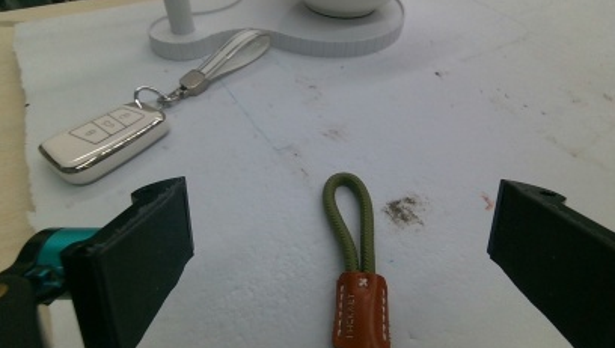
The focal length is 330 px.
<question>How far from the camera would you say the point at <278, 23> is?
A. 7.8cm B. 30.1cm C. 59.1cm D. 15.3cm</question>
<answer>B</answer>
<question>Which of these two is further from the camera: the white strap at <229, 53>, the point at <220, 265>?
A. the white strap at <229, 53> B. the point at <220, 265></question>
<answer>A</answer>
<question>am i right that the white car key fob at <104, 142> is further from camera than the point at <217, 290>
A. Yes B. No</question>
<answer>A</answer>
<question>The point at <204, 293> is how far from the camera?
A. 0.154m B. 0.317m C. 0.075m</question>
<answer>A</answer>
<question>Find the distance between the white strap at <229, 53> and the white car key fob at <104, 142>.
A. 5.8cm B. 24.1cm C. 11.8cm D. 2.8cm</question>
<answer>C</answer>
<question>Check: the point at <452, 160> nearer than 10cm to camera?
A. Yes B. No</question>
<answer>B</answer>
